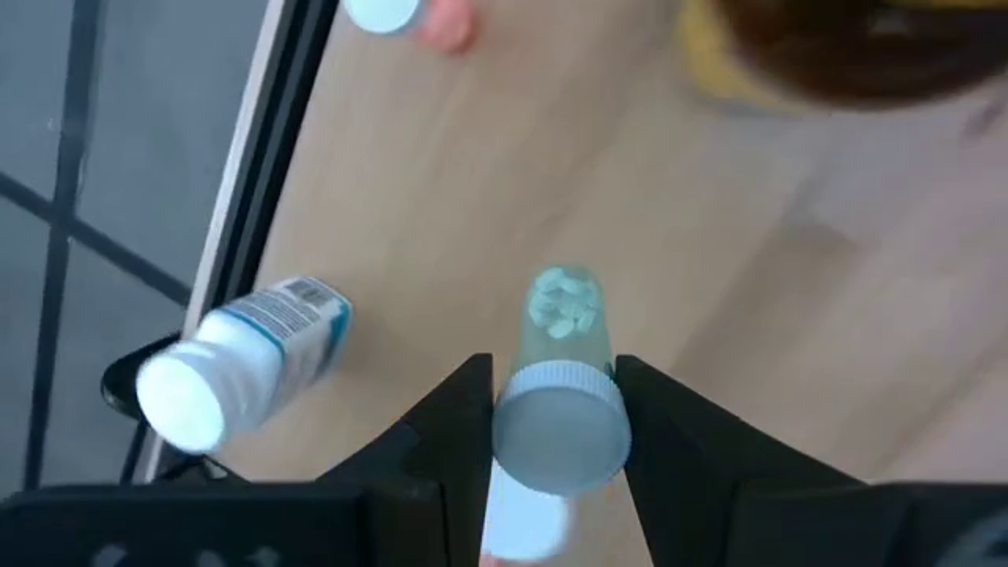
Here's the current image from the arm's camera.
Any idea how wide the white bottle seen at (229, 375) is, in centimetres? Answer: 4.8 centimetres
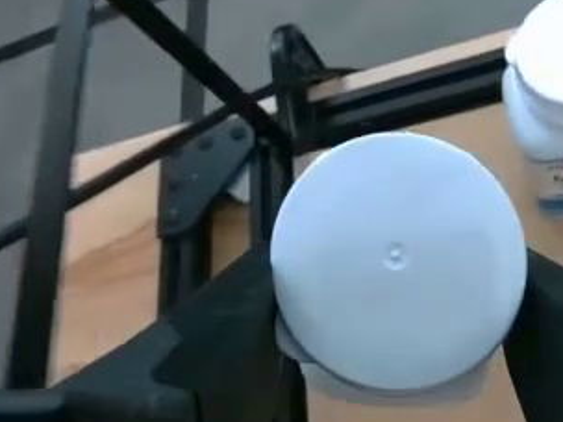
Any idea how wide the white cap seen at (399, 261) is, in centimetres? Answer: 3.8 centimetres
